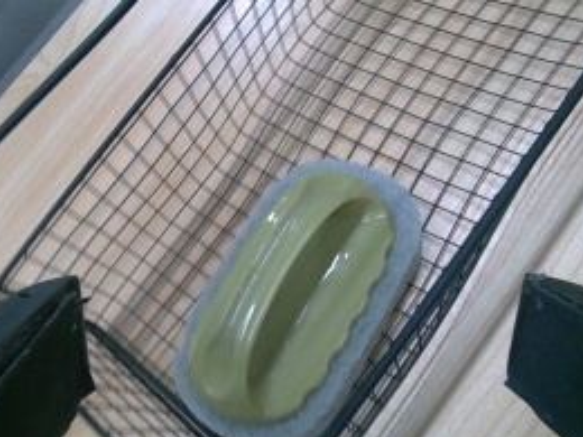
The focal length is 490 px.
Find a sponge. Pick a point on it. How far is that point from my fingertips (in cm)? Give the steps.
Where the fingertips would meet: at (286, 301), depth ≈ 11.4 cm
Sponge: at (306, 287), depth ≈ 19.6 cm
Forward = object depth - fingertip depth = 19.6 - 11.4 = 8.2 cm
Right of the fingertips ≈ 1.5 cm
Down from the fingertips ≈ 0.0 cm
Distance = √(forward² + right² + down²) = √(8.2² + 1.5² + 0.0²) = 8.3 cm
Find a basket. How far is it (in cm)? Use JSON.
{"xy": [427, 90], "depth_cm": 25.0}
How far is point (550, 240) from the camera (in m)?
0.21
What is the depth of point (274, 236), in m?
0.20
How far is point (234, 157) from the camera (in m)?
0.28
